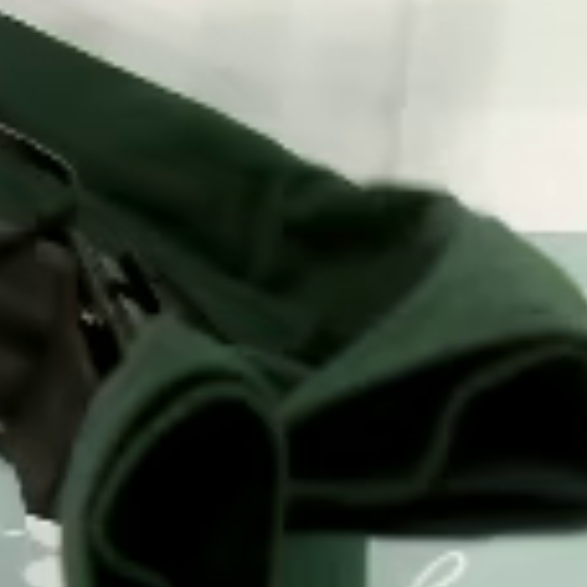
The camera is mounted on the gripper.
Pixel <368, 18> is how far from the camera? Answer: 445 mm
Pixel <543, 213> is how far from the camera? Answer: 420 mm
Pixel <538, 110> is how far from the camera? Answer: 422 mm
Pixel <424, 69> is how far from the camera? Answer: 437 mm
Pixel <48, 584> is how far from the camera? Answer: 479 mm
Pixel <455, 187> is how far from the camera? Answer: 431 mm
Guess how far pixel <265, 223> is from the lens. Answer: 448 mm
